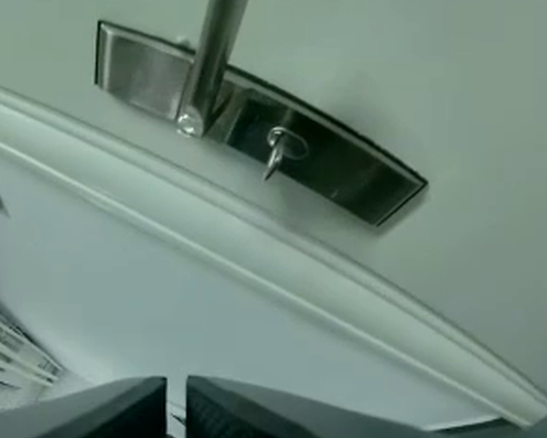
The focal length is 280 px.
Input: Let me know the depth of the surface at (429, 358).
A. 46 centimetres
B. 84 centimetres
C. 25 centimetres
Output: A
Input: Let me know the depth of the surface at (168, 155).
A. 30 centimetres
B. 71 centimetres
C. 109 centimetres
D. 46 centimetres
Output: A
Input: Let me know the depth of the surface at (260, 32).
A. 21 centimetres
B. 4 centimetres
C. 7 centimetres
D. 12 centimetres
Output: A
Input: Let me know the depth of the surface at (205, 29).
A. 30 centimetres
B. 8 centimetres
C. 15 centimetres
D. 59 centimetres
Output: C
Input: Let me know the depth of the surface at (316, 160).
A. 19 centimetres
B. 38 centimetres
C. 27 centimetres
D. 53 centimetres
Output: C
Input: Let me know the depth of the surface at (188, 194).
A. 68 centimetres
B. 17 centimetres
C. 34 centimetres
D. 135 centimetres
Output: C
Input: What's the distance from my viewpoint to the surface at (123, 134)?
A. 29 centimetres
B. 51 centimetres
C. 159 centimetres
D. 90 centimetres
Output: A
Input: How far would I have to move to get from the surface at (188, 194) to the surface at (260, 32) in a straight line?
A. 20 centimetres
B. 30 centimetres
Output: A
